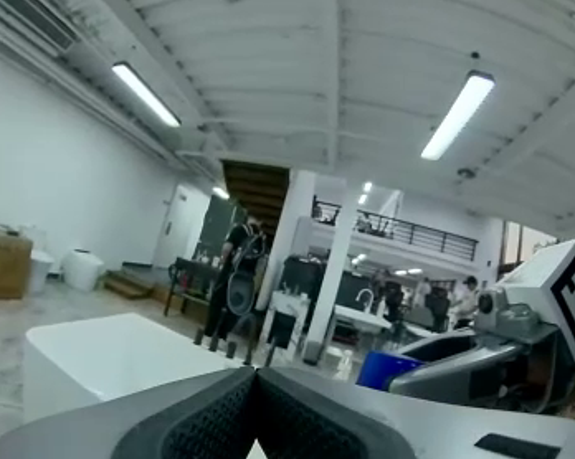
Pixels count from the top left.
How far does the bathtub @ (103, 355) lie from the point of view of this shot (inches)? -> Roughly 37.7 in.
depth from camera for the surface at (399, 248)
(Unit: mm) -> Roughly 4213 mm.
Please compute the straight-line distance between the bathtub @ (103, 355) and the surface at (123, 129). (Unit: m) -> Roughly 3.688 m.
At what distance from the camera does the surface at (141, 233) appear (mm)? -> Roughly 4343 mm.
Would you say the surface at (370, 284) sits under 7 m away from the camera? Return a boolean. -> True
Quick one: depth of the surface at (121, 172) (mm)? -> Roughly 3610 mm.
